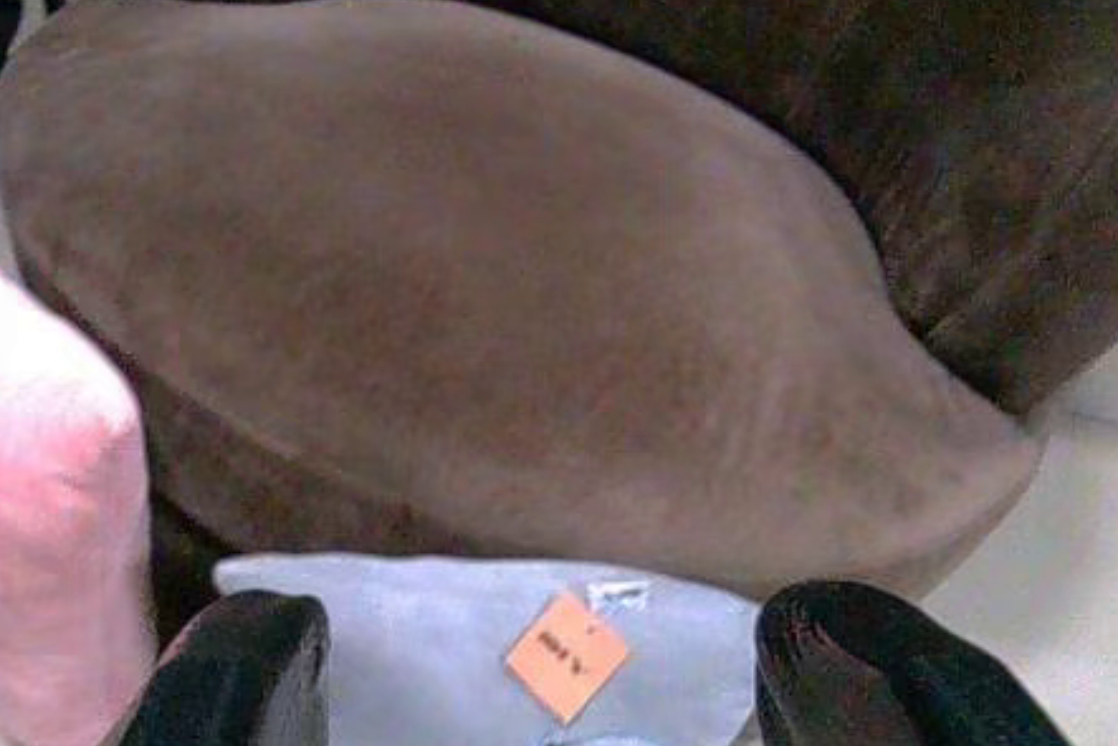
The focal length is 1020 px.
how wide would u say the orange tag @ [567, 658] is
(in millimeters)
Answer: about 46 mm
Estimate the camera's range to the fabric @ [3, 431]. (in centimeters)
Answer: about 57.4 cm
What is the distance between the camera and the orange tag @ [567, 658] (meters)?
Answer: about 0.500 m
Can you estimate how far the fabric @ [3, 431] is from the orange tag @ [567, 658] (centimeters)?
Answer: about 34.0 cm
